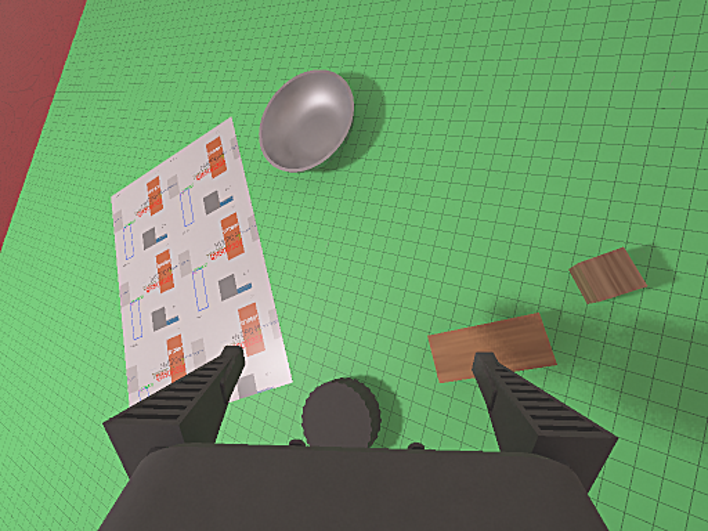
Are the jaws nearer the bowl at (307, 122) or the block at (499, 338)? the block
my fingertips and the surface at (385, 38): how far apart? 30.2 centimetres
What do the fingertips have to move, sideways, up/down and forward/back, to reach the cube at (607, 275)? right by 14.5 centimetres; up by 1.5 centimetres; forward by 5.6 centimetres
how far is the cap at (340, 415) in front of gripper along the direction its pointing 5.1 centimetres
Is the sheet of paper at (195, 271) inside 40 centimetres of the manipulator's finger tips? yes
